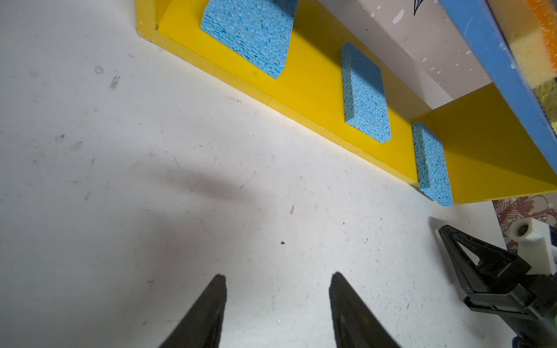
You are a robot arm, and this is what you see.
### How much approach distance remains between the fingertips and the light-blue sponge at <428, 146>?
24.3 cm

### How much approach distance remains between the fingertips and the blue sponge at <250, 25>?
14.5 cm

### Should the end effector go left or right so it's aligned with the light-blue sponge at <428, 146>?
Right

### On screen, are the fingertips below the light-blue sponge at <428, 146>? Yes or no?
Yes

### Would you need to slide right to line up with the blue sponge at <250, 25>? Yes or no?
No

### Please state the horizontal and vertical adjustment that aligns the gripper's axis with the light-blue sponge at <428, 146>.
Right 25.1 cm, then down 2.6 cm

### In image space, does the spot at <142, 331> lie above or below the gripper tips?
Below

